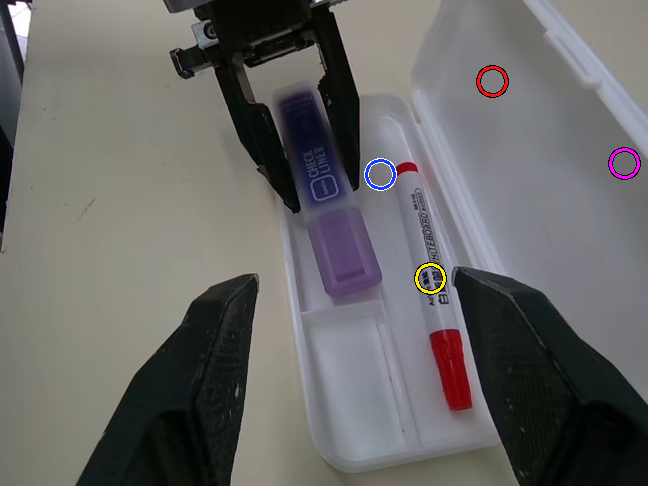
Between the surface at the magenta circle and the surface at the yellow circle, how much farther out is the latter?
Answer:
7.1 centimetres.
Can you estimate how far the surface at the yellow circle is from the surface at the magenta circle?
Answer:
8.8 centimetres.
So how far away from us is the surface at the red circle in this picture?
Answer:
16.7 centimetres.
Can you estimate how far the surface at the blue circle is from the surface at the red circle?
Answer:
7.5 centimetres.
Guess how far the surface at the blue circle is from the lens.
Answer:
22.3 centimetres.
